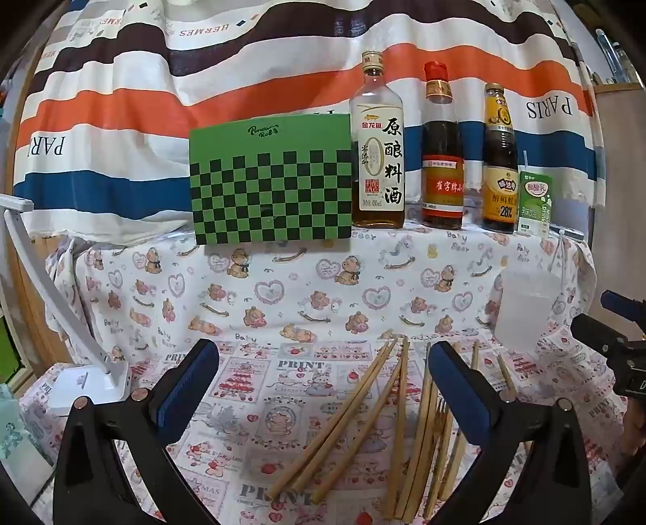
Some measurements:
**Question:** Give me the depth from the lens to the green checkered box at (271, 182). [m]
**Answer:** It's 0.236 metres away.

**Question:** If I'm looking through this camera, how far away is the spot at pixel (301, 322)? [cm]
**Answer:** It's 31.4 centimetres away.

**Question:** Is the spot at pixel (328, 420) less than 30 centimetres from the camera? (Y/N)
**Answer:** Y

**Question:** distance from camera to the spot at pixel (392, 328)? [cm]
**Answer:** That's 32.1 centimetres.

